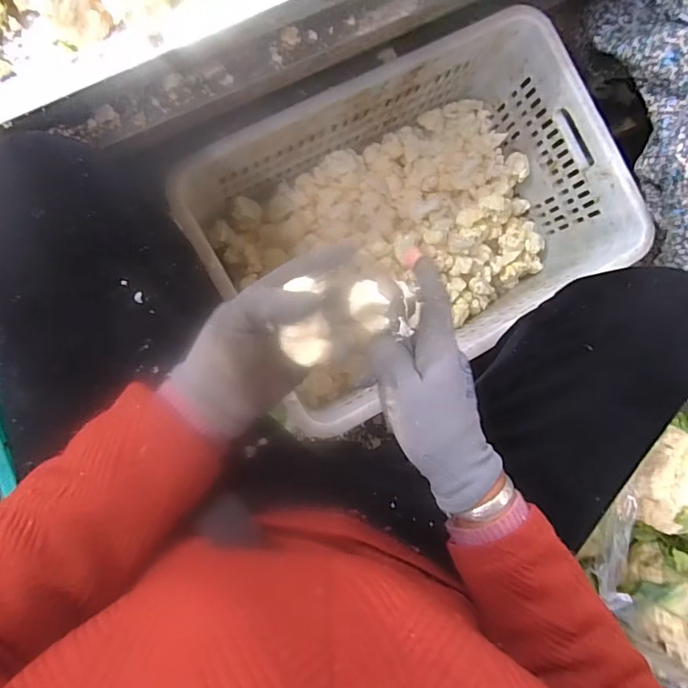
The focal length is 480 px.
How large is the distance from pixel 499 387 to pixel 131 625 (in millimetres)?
349

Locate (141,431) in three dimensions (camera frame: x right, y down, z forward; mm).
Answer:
(-131, 57, 312)

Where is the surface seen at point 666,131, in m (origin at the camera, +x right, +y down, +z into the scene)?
(0.354, -0.233, 0.527)

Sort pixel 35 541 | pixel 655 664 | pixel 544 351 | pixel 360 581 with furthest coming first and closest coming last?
1. pixel 655 664
2. pixel 544 351
3. pixel 35 541
4. pixel 360 581

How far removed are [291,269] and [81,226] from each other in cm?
15.2

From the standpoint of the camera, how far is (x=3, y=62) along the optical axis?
1.355 feet

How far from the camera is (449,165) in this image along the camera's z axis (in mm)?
758

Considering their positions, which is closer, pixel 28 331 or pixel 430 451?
pixel 430 451

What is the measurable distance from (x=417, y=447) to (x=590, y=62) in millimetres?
715

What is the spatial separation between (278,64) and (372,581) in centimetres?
45.0

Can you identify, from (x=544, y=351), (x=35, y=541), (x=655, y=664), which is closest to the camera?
(x=35, y=541)

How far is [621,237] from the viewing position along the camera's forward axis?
643 millimetres

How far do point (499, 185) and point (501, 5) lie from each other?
23.8 cm

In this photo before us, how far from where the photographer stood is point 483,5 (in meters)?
0.575

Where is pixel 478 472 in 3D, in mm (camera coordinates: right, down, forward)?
(86, 82, 308)

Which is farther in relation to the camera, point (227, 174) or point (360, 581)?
point (227, 174)

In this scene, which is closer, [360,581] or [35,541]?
[360,581]

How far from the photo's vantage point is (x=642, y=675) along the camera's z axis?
293mm

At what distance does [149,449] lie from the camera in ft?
1.015

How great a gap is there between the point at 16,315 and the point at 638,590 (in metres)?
0.840

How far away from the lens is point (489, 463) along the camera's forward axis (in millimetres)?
317

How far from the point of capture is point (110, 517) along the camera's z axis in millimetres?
295

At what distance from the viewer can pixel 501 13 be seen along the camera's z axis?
1.910ft
